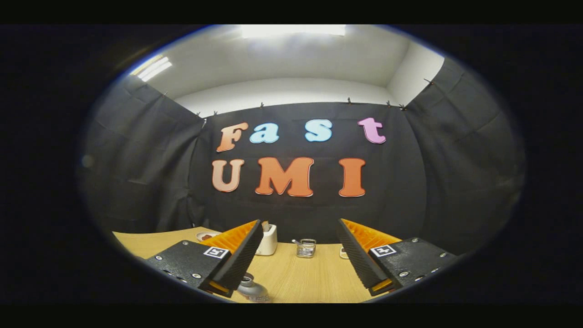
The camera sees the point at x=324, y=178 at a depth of 0.881 meters.
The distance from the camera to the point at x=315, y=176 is 0.891 meters.
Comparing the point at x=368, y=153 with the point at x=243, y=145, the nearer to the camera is the point at x=368, y=153.
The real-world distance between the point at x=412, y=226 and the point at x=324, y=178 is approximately 0.751 meters.
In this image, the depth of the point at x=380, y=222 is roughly 0.771 meters.
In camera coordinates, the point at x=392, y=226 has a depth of 0.747 meters.
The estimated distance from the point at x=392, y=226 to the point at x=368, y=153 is 0.574 meters.
